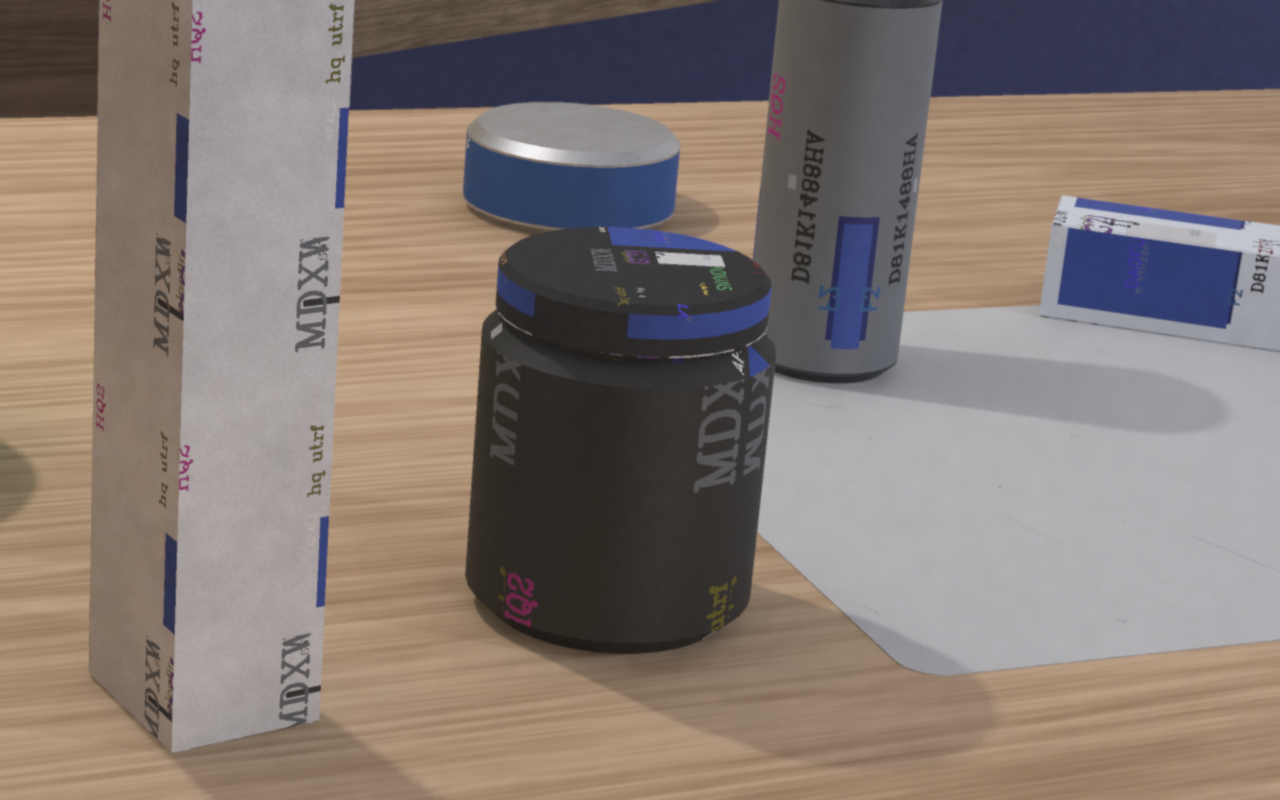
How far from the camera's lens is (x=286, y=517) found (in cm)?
61.5

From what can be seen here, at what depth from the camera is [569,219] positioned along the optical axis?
103.2 centimetres

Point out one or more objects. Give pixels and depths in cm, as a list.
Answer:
- can (570, 167): 102.5 cm

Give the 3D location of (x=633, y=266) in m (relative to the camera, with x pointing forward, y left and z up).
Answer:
(0.686, 0.002, 0.034)

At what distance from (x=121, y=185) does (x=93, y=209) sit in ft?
1.420

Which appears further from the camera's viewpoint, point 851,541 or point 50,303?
point 50,303

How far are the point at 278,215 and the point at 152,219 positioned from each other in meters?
0.028

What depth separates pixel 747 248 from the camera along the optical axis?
41.22 inches

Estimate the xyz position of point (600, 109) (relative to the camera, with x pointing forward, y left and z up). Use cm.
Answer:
(109.3, 1.6, 11.9)

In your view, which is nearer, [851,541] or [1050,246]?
[851,541]

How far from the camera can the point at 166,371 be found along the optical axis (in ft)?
1.945

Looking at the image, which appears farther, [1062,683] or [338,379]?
[338,379]

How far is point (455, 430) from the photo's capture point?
2.730 feet

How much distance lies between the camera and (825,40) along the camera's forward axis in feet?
2.827

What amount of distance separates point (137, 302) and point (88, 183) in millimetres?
470

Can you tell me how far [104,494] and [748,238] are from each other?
47.0 cm

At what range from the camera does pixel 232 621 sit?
0.616 meters

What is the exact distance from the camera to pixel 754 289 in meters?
0.676
